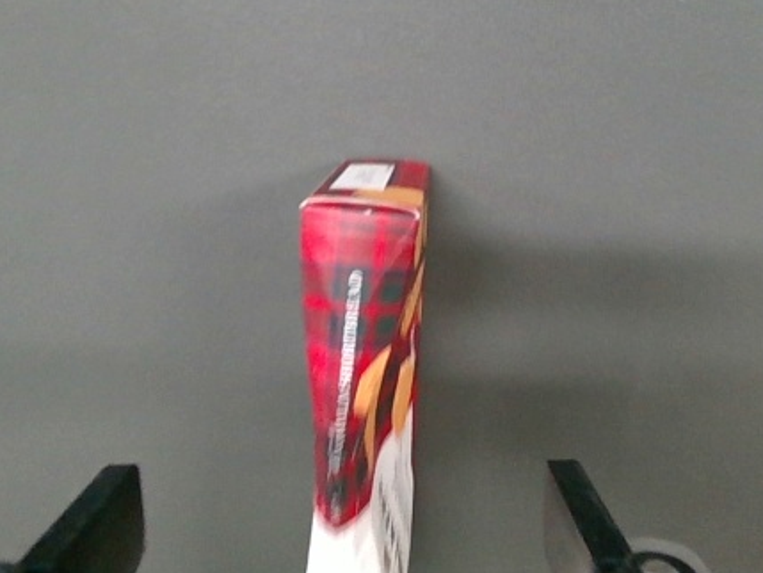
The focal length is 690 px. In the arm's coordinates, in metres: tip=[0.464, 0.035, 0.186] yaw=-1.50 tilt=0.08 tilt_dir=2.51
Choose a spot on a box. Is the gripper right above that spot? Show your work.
Box: pixel (367, 216)
Going straight down, the gripper lands at: (360, 362)
Offset right in the image ≈ 0.003 m
Offset up in the image ≈ 0.048 m
Image right, in the arm's axes = (cos(yaw), sin(yaw)) = (cos(-1.50), sin(-1.50)) = (0.071, -0.997)
Image up, in the arm's axes = (-sin(yaw), cos(yaw)) = (0.997, 0.071)
Move = offset right × image right + offset up × image up = 0.003 × (0.071, -0.997) + 0.048 × (0.997, 0.071) = (0.048, 0.000) m
Goal = tip + move = (0.464, 0.035) + (0.048, 0.000) = (0.512, 0.035) m
Length of the move = √(0.048² + 0.000²) = 0.048 m
Lined up (within 0.02 m)? 0.048 ≥ 0.02, so no
